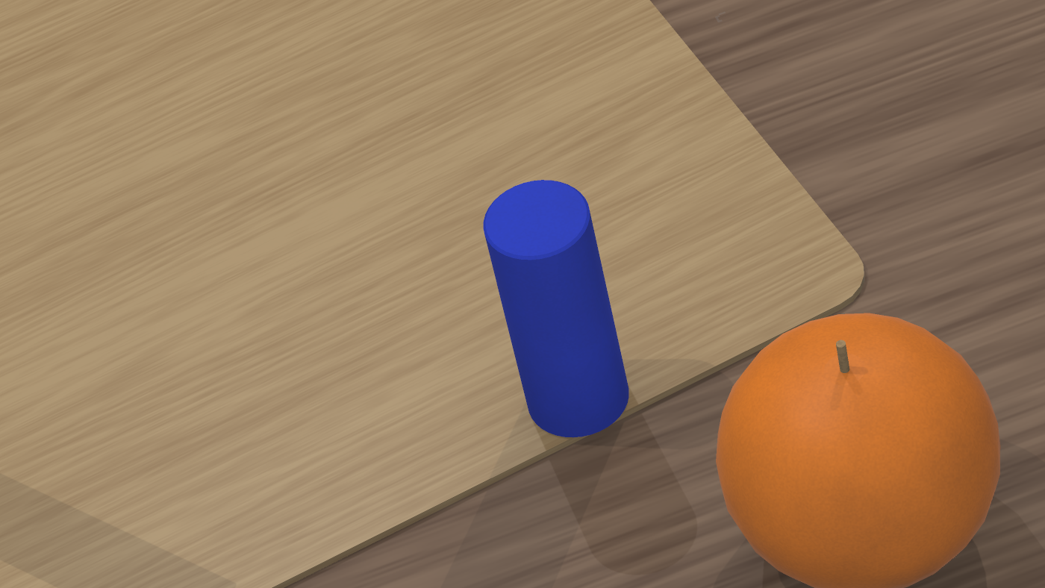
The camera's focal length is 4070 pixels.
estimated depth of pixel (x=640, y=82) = 1221 mm
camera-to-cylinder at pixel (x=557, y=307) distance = 1092 mm
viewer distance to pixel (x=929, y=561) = 1053 mm
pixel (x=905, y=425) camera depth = 1038 mm
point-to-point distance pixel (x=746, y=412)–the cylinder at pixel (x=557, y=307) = 67 mm
